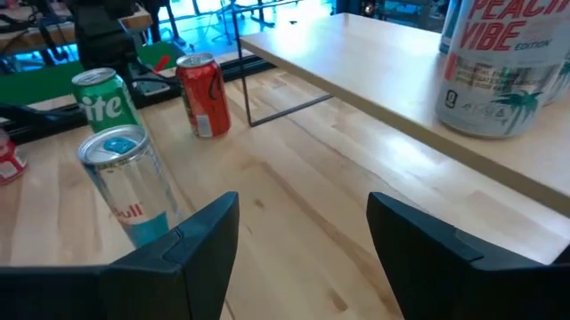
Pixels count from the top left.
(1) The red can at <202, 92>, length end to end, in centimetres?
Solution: about 12.6 cm
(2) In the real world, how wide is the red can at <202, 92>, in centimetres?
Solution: about 6.1 cm
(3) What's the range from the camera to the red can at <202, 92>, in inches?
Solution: about 16.4 in
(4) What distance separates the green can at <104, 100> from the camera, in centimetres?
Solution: about 38.4 cm
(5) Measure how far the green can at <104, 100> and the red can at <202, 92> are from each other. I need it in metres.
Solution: about 0.128 m
